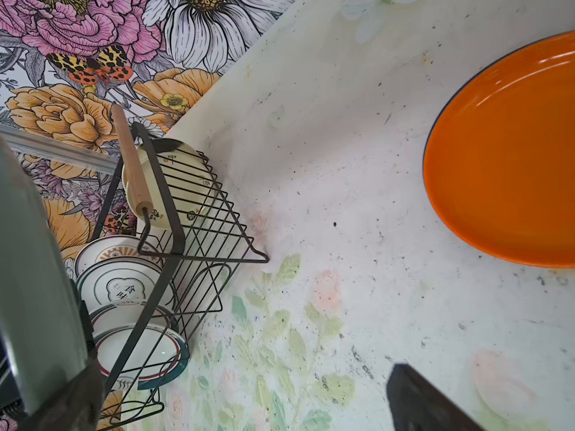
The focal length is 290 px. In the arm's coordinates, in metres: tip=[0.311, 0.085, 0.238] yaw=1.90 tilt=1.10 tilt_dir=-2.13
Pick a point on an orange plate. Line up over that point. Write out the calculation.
Orange plate: at (547, 163)
Spot straight below the gripper: (464, 337)
Offset right in the picture: about 0.073 m
Offset up in the picture: about 0.114 m
Picture right, in the arm's axes = (cos(yaw), sin(yaw)) = (cos(1.90), sin(1.90)) = (-0.323, 0.946)
Picture up, in the arm's axes = (-sin(yaw), cos(yaw)) = (-0.946, -0.323)
Move = offset right * picture right + offset up * picture up = 0.073 * (-0.323, 0.946) + 0.114 * (-0.946, -0.323) = (-0.131, 0.032) m
New position = tip + move = (0.311, 0.085) + (-0.131, 0.032) = (0.180, 0.117) m
Length of the move = sqrt((-0.131)^2 + 0.032^2) = 0.135 m
Lined up to begin with (within 0.02 m)? 0.135 >= 0.02, so no
